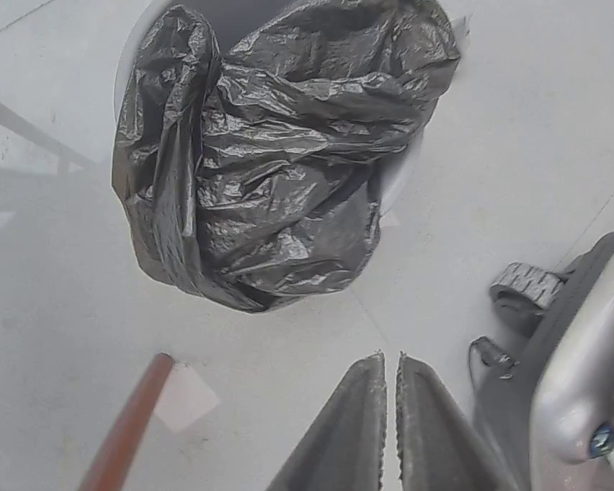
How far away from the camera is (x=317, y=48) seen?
23.6 cm

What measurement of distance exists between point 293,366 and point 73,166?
37.0 centimetres

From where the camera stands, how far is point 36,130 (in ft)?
1.30

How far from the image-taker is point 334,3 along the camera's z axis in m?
0.22

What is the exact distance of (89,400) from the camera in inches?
17.72

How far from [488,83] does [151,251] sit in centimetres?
57.6

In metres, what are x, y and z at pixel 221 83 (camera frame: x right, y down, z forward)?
(-0.055, -0.096, 0.215)

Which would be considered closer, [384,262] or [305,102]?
[305,102]

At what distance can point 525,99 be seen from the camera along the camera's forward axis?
571mm

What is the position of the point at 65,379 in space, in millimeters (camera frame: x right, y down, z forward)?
(-304, 175, 439)

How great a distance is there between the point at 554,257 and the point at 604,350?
309 millimetres

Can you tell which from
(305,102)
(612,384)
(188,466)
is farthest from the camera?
(188,466)

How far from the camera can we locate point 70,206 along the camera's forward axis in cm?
41.9

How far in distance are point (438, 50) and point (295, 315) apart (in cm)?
37.3

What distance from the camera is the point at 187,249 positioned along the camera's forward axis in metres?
0.23

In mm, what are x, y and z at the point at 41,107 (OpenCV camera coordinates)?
(-328, -148, 392)

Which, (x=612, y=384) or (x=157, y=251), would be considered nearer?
(x=157, y=251)

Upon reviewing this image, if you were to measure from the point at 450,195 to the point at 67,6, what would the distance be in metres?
0.60

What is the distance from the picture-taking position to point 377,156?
0.818ft

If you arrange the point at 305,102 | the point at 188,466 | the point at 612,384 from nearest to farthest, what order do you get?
the point at 305,102 → the point at 612,384 → the point at 188,466

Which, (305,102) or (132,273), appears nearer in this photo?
(305,102)

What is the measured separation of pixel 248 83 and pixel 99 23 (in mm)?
337

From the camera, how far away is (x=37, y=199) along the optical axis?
407mm
